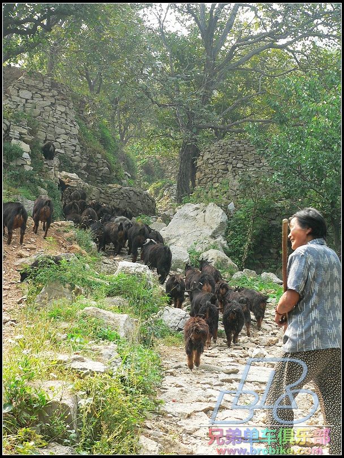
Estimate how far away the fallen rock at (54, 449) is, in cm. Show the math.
Edges: (37, 451), (75, 451)
Real size ≈ 26.3 cm
Apparent size = 75 - 37 = 38 px
Focal length ≈ 470 px
Distance from the camera = focal length * real size / apparent size = 470 * 26.3 / 38 = 325.3 cm
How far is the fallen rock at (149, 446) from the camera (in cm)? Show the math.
Edges: (138, 445), (160, 445)
Real size ≈ 16.9 cm
Apparent size = 160 - 138 = 22 px
Distance from the camera = focal length * real size / apparent size = 470 * 16.9 / 22 = 361.0 cm
